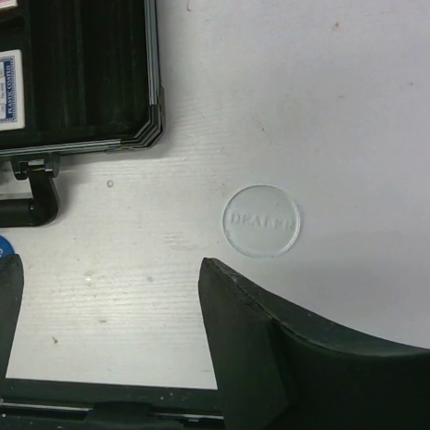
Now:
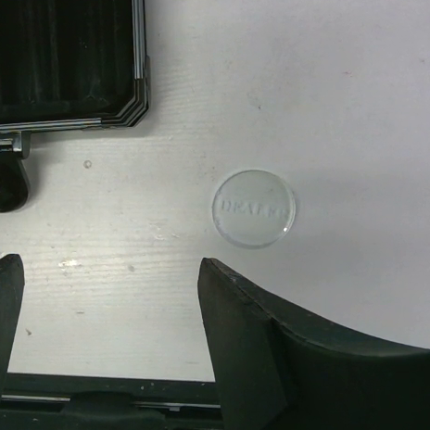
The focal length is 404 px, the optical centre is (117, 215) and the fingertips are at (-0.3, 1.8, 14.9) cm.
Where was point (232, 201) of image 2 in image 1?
[241, 214]
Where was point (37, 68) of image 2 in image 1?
[67, 100]
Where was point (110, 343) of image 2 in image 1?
[131, 351]
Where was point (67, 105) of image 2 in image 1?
[91, 129]
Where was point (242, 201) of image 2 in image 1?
[250, 214]
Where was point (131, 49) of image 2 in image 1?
[146, 80]
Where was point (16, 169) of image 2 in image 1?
[47, 186]
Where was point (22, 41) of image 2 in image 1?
[54, 78]
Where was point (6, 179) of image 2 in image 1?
[39, 196]
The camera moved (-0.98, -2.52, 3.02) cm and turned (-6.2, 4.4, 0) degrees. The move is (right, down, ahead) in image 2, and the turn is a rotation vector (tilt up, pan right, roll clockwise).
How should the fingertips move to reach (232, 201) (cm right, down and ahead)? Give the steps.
Match in image 1: (241, 214)
Lens distortion: small
Without the rotation = (241, 214) rotated by (6.2, -4.4, 0) degrees = (208, 171)
Shift in y = 171 - 201 = -30 px
Pixels from centre = 171 - 215 = -44 px
Depth = (focal length · move down - pixels from centre · move ahead) / shift = (404 · (-2.52) - (-44) · 3.02) / (-30) = (-1018.08 - (-132.88)) / (-30) = -885.2 / (-30) = 29.5 cm
Right of the camera = (x - centre x) · depth / focal length = (232 - 117) · 29.5 / 404 = 8.4 cm
Down from the camera = (y - centre y) · depth / focal length = (201 - 215) · 29.5 / 404 = -1.0 cm
Offset = (right, down, depth) - fingertips = (8.4, -1.0, 29.5) - (-0.3, 1.8, 14.9) = (8.7, -2.8, 14.6) cm
Between the fingers? no
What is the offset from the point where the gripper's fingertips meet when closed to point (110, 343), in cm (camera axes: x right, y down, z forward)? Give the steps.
Match in image 1: (131, 351)
Lens distortion: small
Without the rotation = (131, 351) rotated by (6.2, -4.4, 0) degrees = (100, 304)
Shift in y = 304 - 343 = -39 px
Pixels from centre = 304 - 215 = 89 px
Depth = (focal length · move down - pixels from centre · move ahead) / shift = (404 · (-2.52) - 89 · 3.02) / (-39) = (-1018.08 - 268.78) / (-39) = -1286.86 / (-39) = 33.0 cm
Right of the camera = (x - centre x) · depth / focal length = (110 - 117) · 33.0 / 404 = -0.6 cm
Down from the camera = (y - centre y) · depth / focal length = (343 - 215) · 33.0 / 404 = 10.5 cm
Offset = (right, down, depth) - fingertips = (-0.6, 10.5, 33.0) - (-0.3, 1.8, 14.9) = (-0.3, 8.7, 18.1) cm
Between the fingers? no
